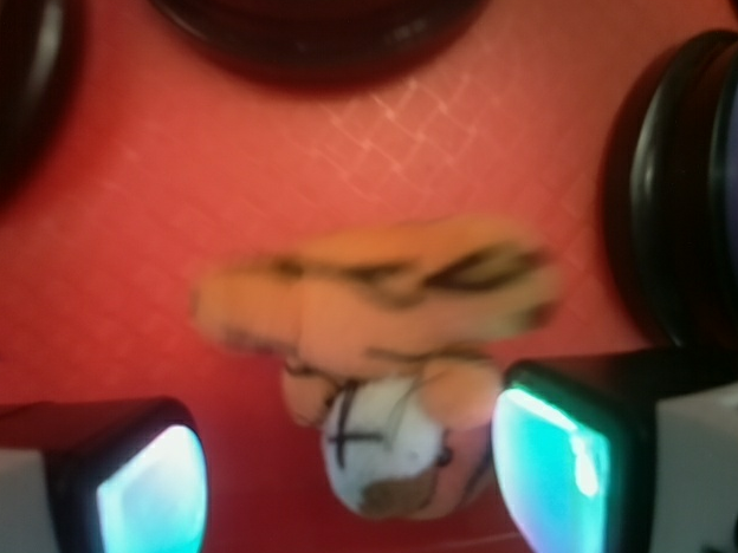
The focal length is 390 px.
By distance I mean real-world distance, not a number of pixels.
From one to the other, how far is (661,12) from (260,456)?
0.142m

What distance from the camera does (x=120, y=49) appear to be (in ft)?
0.271

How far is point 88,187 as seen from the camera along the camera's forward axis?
3.29 inches

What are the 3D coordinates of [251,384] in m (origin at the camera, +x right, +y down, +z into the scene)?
(-0.027, 0.025, 0.087)

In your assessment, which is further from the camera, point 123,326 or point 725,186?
point 123,326

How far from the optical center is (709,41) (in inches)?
3.11

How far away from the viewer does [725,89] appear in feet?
0.213

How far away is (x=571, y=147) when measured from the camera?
0.286 ft

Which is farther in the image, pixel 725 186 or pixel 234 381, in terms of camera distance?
pixel 234 381

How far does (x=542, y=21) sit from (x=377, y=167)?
1.98 inches

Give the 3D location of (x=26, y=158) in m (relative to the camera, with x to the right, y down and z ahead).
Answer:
(-0.075, -0.026, 0.077)

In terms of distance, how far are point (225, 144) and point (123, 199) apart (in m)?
0.026

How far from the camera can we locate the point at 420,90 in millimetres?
86

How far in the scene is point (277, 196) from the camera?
0.085 m

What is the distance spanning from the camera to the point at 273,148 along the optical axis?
8.5cm

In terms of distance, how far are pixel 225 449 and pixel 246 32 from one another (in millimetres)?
90

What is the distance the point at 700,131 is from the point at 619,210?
0.069 feet

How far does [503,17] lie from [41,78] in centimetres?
10.0

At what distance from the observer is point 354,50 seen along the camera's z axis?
7.6 cm

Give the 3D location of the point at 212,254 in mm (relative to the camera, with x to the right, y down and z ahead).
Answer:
(-35, -5, 85)
